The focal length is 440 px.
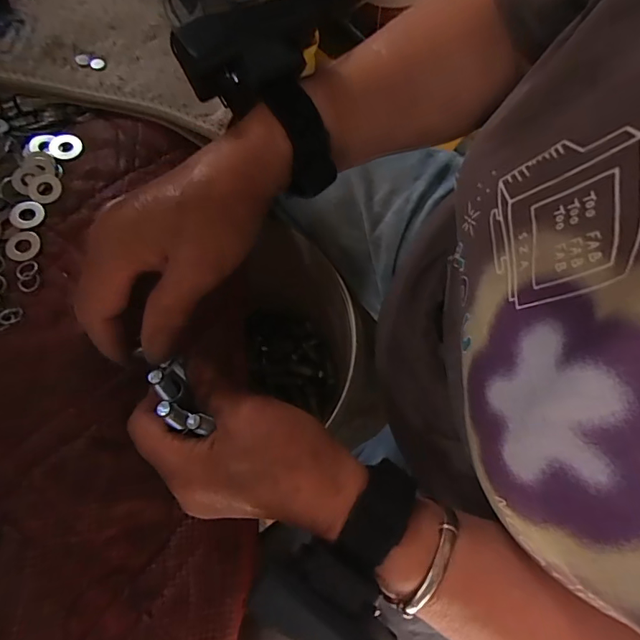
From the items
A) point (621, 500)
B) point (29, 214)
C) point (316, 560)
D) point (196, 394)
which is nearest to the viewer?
point (621, 500)

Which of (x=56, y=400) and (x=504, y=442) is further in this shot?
(x=56, y=400)

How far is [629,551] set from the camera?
148 millimetres

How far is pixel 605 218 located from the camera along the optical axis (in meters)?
0.165

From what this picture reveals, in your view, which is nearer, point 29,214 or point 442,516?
point 442,516

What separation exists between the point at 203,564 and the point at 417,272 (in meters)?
0.238

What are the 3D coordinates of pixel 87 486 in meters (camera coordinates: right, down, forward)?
(-0.130, 0.093, 0.248)

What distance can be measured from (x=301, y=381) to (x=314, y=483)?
38.7 centimetres

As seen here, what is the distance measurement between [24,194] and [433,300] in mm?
291

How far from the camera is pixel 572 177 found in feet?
0.581

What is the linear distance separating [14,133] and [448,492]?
1.288 ft

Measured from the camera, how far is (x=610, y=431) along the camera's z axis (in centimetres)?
15.5

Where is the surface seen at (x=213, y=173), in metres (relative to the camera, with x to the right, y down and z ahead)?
(-0.050, -0.069, 0.209)

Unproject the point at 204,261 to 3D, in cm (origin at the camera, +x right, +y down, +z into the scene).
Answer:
(-5.6, -2.8, 21.5)

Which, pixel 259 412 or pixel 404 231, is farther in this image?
pixel 404 231

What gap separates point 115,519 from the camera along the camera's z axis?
24.7 centimetres

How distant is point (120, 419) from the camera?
0.271 meters

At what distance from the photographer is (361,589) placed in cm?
19.8

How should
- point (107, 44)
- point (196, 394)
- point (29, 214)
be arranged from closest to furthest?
1. point (196, 394)
2. point (29, 214)
3. point (107, 44)

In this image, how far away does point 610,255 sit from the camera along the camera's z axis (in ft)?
0.535

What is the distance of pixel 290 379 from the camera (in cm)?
59.8

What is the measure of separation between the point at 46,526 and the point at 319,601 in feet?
0.491
